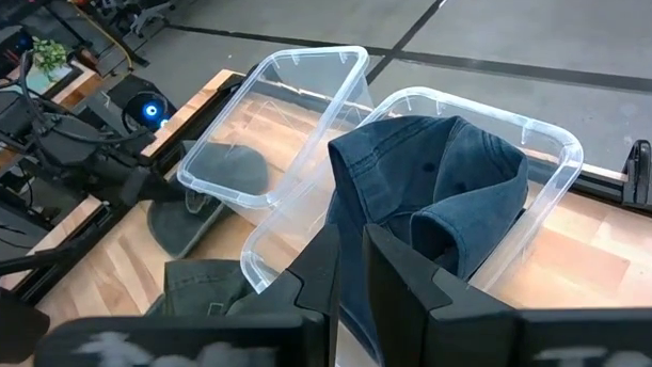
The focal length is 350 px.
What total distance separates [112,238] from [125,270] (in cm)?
10.6

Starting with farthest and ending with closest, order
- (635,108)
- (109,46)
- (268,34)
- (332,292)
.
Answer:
(109,46), (268,34), (635,108), (332,292)

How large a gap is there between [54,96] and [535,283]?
180.9 centimetres

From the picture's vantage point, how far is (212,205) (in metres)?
0.573

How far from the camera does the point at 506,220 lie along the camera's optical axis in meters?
0.224

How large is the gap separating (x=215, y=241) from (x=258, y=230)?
25.8 centimetres

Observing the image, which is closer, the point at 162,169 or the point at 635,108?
the point at 162,169

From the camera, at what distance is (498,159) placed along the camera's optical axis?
0.251m

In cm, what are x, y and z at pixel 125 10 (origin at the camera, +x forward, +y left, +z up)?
(415.5, 242.6, 209.7)

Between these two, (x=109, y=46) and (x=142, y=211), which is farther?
(x=109, y=46)

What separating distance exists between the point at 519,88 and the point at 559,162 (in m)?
1.594

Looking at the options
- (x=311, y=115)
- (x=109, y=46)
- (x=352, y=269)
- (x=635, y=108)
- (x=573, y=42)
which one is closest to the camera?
(x=352, y=269)

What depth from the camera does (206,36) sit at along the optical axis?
3.586m

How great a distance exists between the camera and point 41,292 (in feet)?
2.101

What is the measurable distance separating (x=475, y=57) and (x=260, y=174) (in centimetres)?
167.6

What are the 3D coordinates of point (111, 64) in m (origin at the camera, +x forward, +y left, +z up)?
(4.056, 2.531, 1.404)

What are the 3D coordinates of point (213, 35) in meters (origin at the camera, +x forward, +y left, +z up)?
(3.525, 1.141, 1.505)

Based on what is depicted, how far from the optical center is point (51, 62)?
1.503 m

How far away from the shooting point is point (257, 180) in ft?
1.934

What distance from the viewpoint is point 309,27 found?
2794 millimetres

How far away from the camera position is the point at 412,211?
0.346 meters

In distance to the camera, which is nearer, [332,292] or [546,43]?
[332,292]

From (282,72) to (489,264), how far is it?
43.1 cm
